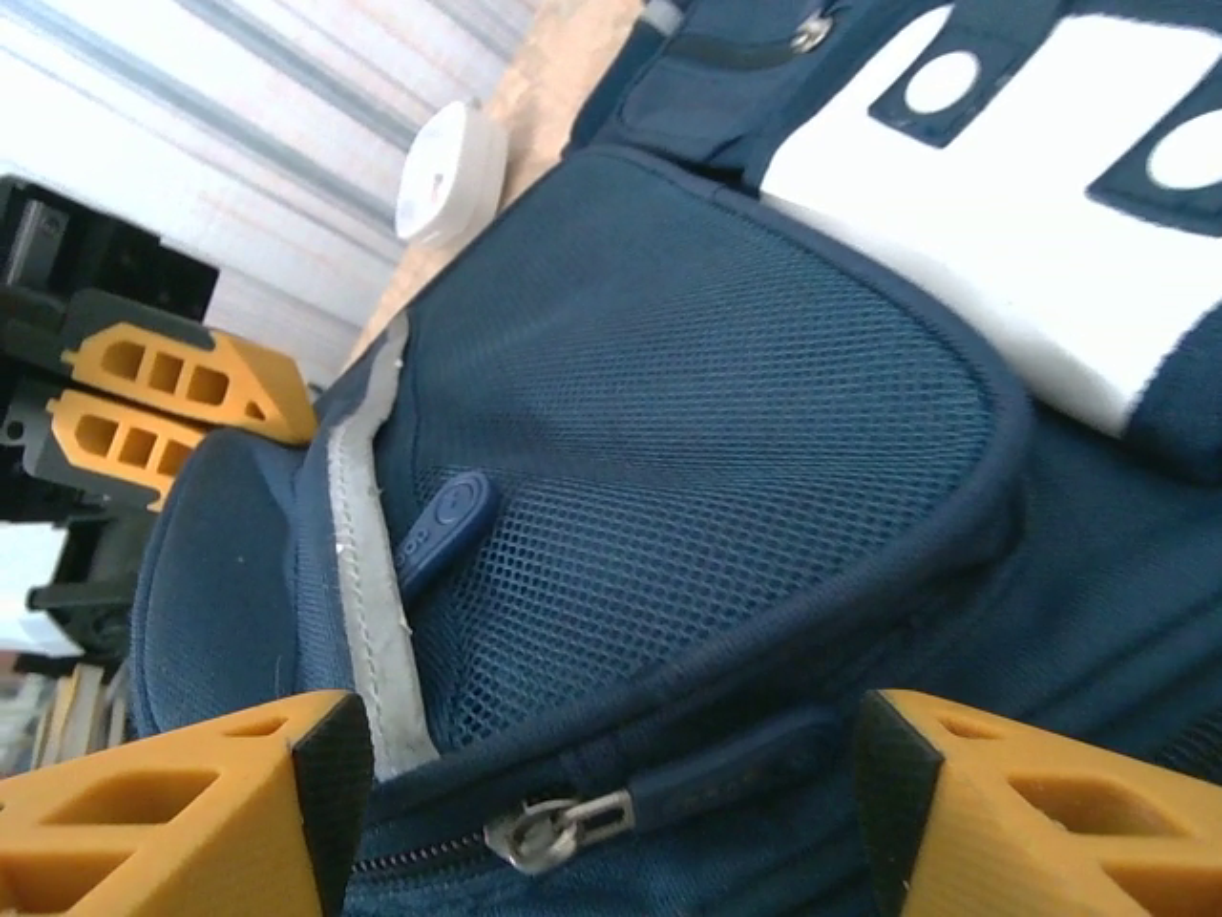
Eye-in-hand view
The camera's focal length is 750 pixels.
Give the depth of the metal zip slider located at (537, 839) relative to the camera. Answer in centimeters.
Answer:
It's 10.1 cm away.
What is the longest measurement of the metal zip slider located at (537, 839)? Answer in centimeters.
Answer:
Somewhere around 1.9 cm.
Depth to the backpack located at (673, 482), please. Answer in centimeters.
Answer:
12.7 cm.
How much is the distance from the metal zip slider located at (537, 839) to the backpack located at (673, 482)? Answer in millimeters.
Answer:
approx 58 mm
